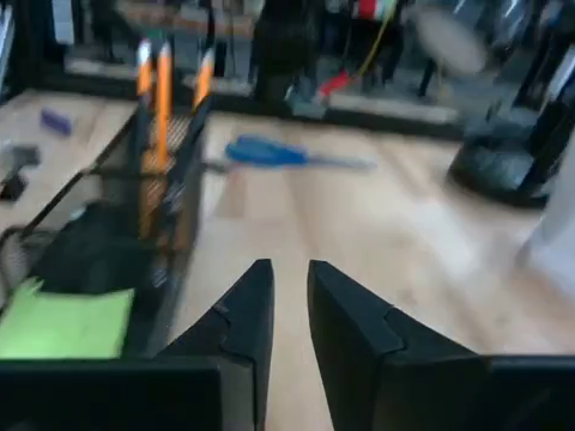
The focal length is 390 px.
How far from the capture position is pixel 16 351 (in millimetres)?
196

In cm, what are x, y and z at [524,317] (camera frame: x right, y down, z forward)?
(18.6, 8.1, 32.0)

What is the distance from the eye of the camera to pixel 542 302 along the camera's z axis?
1.121ft

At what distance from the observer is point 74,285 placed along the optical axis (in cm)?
24.9

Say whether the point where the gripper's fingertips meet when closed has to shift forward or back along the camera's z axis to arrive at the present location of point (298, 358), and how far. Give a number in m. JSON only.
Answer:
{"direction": "forward", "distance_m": 0.136}

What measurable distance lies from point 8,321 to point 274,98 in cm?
47.6

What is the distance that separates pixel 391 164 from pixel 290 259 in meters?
0.268

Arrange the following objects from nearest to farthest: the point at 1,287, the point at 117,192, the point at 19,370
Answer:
the point at 19,370 → the point at 117,192 → the point at 1,287

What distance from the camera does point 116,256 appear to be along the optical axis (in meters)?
0.236

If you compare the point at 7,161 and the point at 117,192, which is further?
the point at 7,161

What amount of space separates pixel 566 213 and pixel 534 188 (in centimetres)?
14.7

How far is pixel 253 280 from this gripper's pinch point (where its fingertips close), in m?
0.023

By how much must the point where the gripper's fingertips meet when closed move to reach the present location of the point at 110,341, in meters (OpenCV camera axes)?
(-0.105, 0.056, 0.110)

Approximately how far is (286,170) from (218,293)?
0.218m

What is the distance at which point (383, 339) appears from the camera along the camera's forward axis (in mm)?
65

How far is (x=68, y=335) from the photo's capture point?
21.8 cm

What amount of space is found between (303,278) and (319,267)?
212mm

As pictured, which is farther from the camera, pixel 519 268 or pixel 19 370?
pixel 519 268

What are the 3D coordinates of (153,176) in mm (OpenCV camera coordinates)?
(-74, -22, 212)

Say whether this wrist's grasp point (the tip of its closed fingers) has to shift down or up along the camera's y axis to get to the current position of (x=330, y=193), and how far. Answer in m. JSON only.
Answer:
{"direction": "up", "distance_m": 0.042}

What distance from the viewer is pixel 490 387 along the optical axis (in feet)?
0.123

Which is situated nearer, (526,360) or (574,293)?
(526,360)

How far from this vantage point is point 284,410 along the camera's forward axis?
0.215m

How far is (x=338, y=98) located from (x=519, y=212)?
1.121 ft

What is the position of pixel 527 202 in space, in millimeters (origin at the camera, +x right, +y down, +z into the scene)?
(284, -15, 480)

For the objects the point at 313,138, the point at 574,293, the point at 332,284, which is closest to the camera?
the point at 332,284

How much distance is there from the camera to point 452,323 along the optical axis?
11.76 inches
